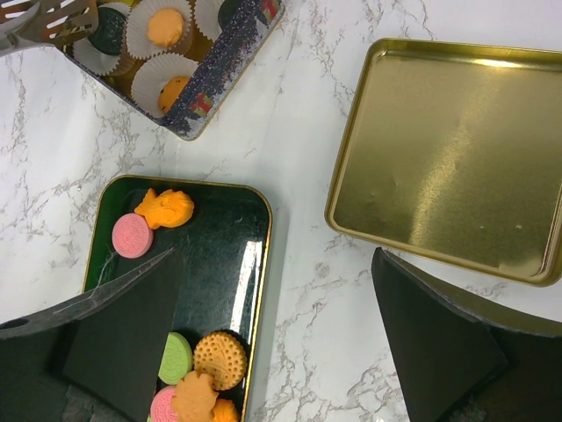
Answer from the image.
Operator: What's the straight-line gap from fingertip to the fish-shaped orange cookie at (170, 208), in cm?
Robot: 19.8 cm
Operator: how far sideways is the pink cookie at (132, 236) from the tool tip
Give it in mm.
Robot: 143 mm left
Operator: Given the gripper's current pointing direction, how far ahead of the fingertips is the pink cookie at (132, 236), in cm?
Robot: 12.1 cm
